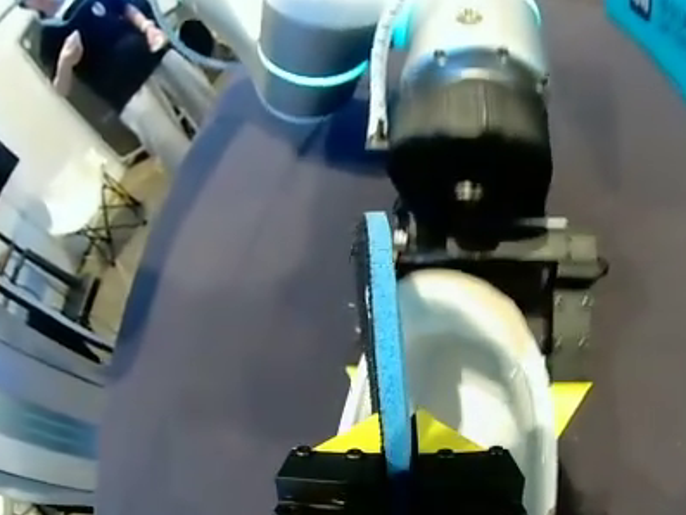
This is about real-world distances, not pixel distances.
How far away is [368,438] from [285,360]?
170 mm

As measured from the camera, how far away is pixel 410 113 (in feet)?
0.429

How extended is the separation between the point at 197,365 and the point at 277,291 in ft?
0.325

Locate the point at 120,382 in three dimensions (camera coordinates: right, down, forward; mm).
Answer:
(-251, 129, 329)

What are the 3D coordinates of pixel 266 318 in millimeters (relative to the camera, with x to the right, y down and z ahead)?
(-61, 48, 283)

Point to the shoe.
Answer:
[474,356]

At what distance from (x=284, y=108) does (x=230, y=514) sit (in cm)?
33.8

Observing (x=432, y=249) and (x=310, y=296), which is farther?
(x=310, y=296)

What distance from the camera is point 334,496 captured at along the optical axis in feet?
0.235

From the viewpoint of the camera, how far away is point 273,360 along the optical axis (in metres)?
0.260

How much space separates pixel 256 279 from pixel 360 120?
0.195m

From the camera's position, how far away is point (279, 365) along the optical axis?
256mm

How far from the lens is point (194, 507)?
22.3 cm

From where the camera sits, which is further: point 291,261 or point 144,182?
point 144,182

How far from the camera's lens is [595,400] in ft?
0.514

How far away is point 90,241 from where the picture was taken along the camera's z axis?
219.2 centimetres

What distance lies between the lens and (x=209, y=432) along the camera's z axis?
9.89 inches
